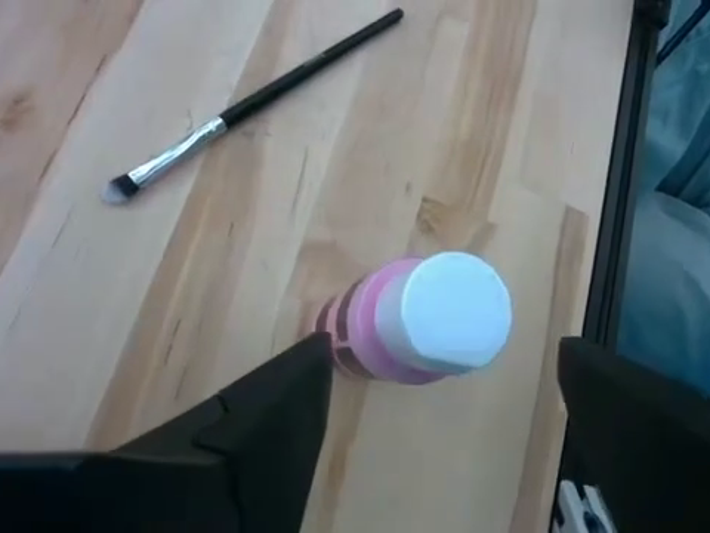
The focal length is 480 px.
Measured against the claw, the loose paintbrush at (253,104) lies left.
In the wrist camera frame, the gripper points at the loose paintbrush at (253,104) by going up.
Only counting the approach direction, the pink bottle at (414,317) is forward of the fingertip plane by seven millimetres.
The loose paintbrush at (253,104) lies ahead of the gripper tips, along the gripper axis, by one hundred nine millimetres.
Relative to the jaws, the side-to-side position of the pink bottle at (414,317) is seven millimetres left.
